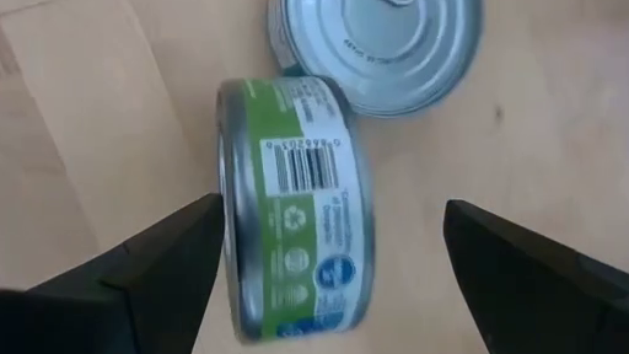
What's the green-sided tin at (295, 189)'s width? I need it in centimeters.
3.6 centimeters
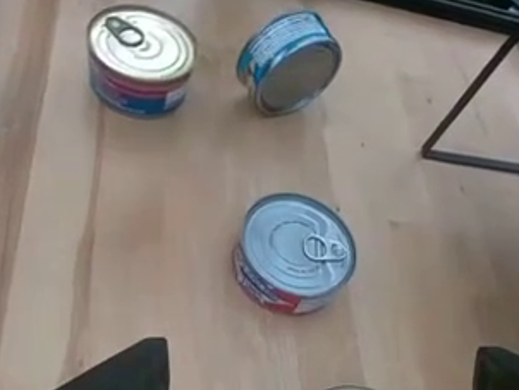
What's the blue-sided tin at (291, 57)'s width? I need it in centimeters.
7.8 centimeters
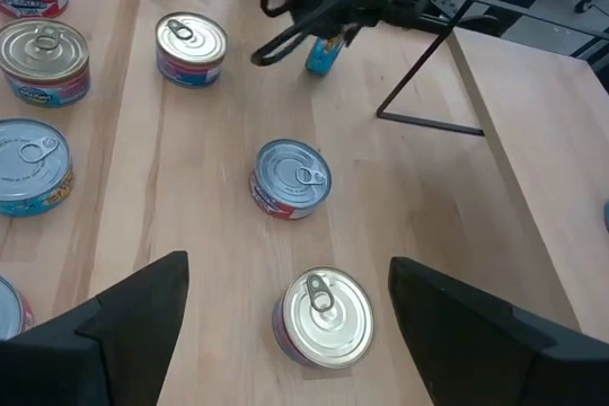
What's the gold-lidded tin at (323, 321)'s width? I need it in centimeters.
8.1 centimeters
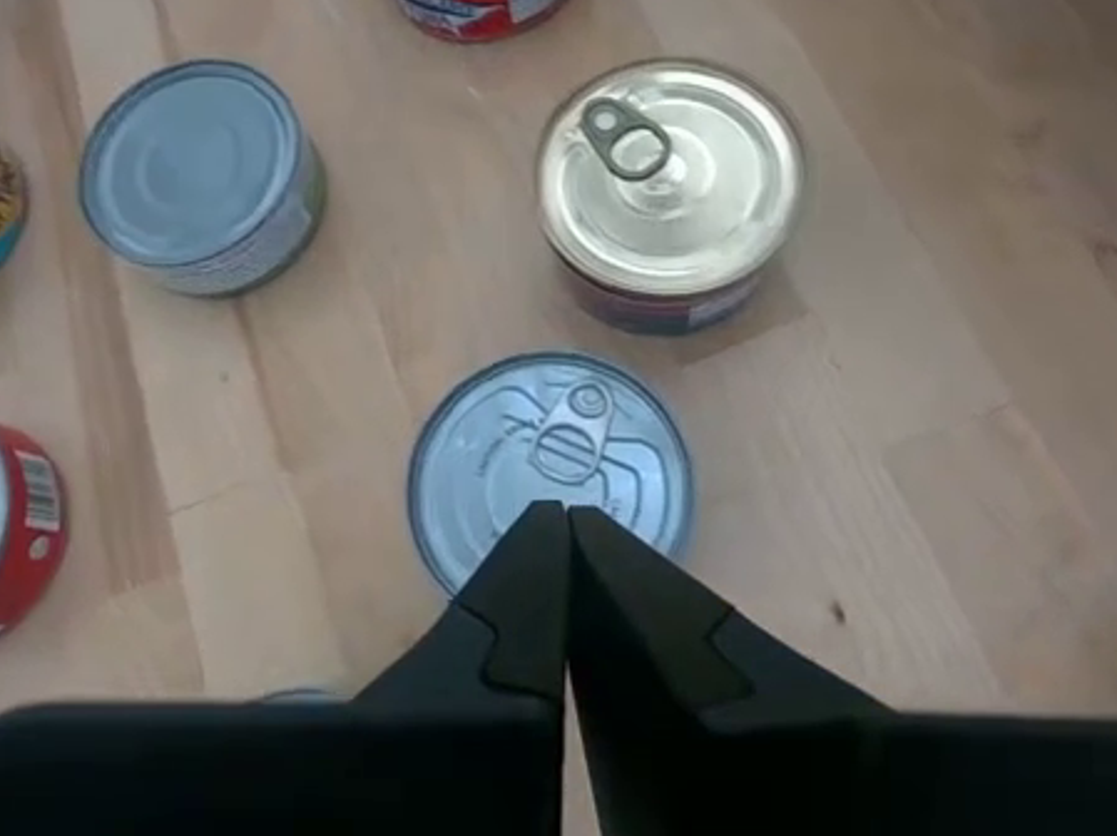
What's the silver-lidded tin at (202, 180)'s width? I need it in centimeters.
9.3 centimeters
